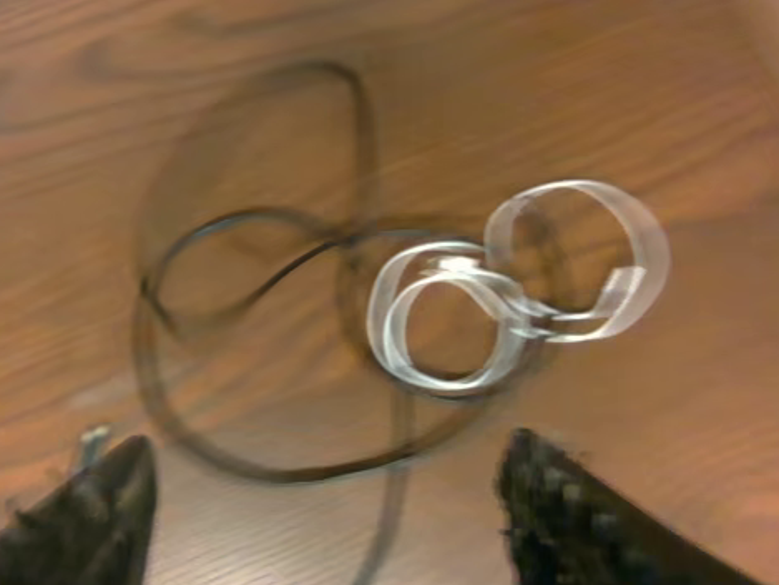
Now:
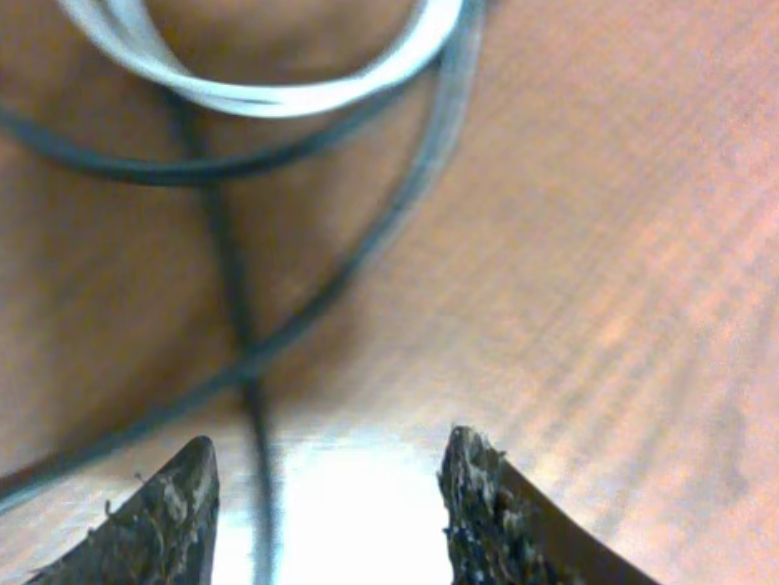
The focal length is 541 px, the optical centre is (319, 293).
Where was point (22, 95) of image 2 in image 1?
[355, 353]
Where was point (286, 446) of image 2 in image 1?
[408, 500]
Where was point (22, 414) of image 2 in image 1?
[324, 458]
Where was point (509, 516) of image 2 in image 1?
on the gripper
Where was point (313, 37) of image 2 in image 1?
[457, 356]
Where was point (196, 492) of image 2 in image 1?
on the gripper
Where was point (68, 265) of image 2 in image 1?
[353, 413]
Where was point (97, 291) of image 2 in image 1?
[360, 424]
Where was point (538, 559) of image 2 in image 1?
on the gripper
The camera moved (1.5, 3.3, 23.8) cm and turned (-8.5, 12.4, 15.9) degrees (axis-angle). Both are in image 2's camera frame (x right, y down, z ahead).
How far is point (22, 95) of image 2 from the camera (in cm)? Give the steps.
In image 1: (355, 353)
Lens distortion: small
Without the rotation = (355, 353) rotated by (8.5, -12.4, -15.9) degrees = (243, 277)
Disparity in x = 243 - 22 = 221 px
Pixels from centre = 243 - 319 = -76 px
Depth = (focal length × move right - pixels from centre × move ahead) / disparity = (541 × 1.5 - (-76) × 23.8) / 221 = (811.5 - (-1808.8)) / 221 = 2620.3 / 221 = 11.9 cm
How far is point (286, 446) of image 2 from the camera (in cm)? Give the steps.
In image 1: (408, 500)
Lens distortion: small
Without the rotation = (408, 500) rotated by (8.5, -12.4, -15.9) degrees = (329, 396)
Disparity in y = 396 - 446 = -50 px
Pixels from centre = 396 - 293 = 103 px
Depth = (focal length × move down - pixels from centre × move ahead) / disparity = (541 × 3.3 - 103 × 23.8) / (-50) = (1785.3 - 2451.4) / (-50) = -666.1 / (-50) = 13.3 cm
